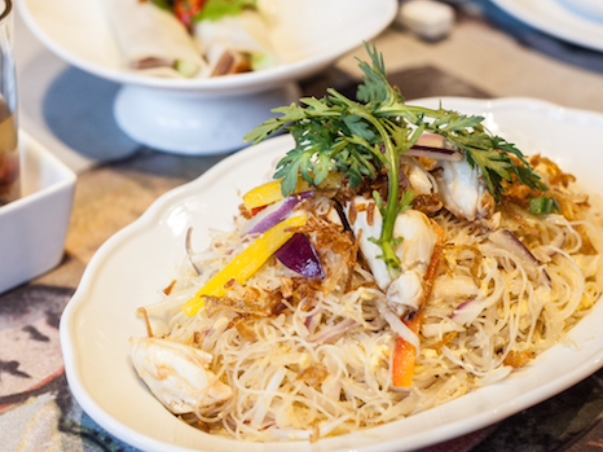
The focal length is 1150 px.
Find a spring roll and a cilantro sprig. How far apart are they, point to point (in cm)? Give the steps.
Spring roll: pixel (139, 16), depth ≈ 64.1 cm
Cilantro sprig: pixel (383, 143), depth ≈ 45.3 cm
Offset in the image plane ≈ 14.1 cm
Depth offset = 64.1 - 45.3 = 18.8 cm
Distance = √(offset in the image plane² + depth offset²) = √(14.1² + 18.8²) = 23.5 cm
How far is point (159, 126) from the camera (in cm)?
61.6
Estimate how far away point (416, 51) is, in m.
0.704
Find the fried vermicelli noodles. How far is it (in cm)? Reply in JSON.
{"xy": [352, 329], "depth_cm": 45.3}
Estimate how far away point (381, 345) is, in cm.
44.7
